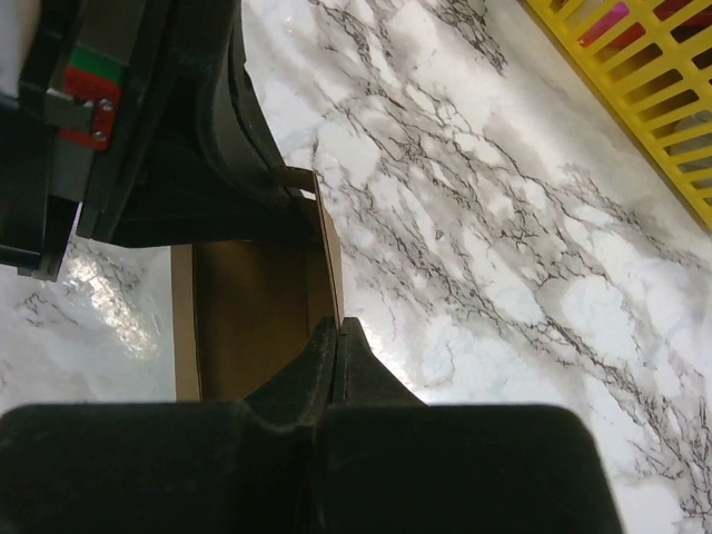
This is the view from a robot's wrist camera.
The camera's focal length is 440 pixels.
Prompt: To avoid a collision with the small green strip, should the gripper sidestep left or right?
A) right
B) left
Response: A) right

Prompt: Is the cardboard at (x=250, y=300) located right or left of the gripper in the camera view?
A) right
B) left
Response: B) left

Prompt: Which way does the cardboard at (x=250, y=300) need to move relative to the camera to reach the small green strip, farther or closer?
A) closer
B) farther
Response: A) closer

